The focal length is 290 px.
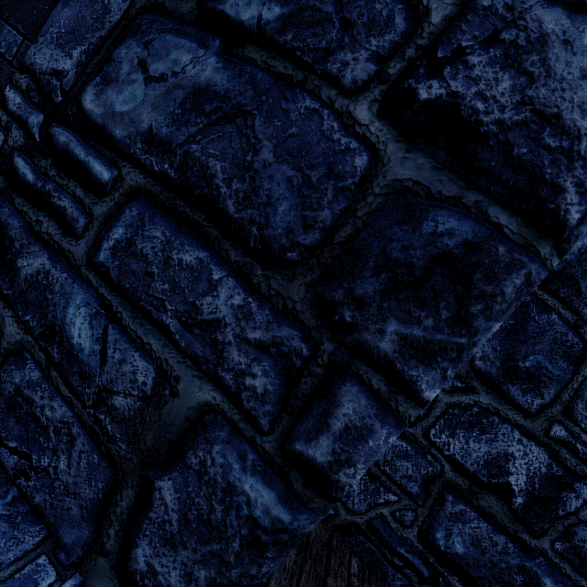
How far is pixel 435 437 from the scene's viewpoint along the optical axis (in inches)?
94.7

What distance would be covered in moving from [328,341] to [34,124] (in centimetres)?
166

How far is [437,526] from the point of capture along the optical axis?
2377 millimetres

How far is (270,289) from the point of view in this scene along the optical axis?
108cm

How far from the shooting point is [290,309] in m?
1.06

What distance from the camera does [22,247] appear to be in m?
1.34

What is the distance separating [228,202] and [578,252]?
2661mm

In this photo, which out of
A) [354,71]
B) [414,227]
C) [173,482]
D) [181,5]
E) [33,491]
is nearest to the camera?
[414,227]

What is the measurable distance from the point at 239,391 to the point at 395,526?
91.8 inches

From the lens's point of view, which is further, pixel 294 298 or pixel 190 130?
pixel 190 130

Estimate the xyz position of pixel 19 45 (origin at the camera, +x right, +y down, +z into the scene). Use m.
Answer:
(-1.35, -1.22, 1.45)

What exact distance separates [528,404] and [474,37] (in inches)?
97.3

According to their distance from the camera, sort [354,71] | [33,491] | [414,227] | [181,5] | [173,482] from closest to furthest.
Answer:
[414,227], [354,71], [173,482], [181,5], [33,491]

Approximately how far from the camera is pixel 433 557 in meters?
2.38

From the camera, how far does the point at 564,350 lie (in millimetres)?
2232

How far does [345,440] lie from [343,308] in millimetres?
453

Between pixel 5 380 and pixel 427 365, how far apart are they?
1.80 meters

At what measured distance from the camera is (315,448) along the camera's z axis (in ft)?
3.34

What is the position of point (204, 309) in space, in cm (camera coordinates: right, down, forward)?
(-34, 6, 113)

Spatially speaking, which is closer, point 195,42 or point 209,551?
point 209,551

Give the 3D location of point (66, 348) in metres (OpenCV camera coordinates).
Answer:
(-0.98, 0.24, 1.27)

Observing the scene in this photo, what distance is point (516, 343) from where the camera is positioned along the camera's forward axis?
2305mm

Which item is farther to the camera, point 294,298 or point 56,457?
point 56,457
